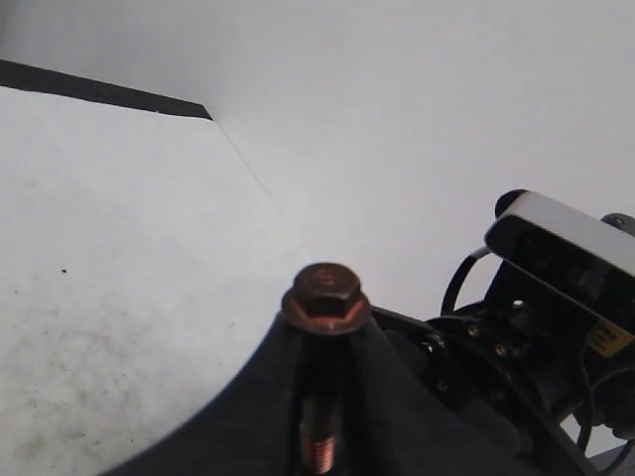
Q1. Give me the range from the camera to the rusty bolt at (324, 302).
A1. 103 mm.

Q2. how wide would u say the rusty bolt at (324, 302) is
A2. 19 mm.

